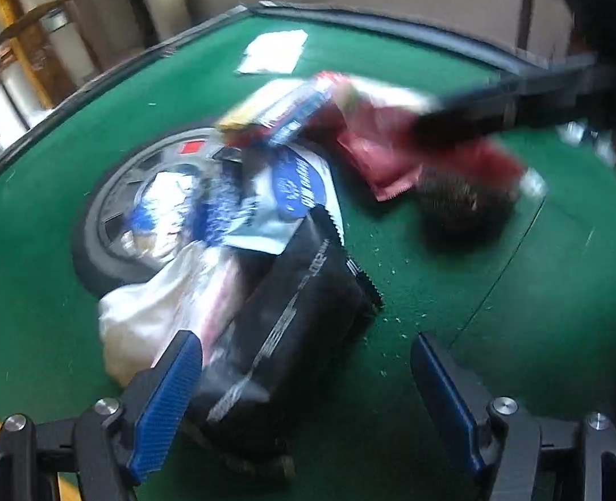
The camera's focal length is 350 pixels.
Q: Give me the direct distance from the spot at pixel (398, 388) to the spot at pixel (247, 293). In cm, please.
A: Straight line: 9.8 cm.
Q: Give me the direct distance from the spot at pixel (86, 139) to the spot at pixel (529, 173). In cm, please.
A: Straight line: 54.7 cm.
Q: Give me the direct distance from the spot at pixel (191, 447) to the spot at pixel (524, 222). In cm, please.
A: Straight line: 27.4 cm.
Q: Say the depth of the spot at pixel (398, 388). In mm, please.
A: About 180 mm from the camera.
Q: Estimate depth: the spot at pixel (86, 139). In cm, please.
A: The spot at pixel (86, 139) sits about 41.6 cm away.
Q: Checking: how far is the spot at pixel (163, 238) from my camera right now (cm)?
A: That's 23.3 cm.
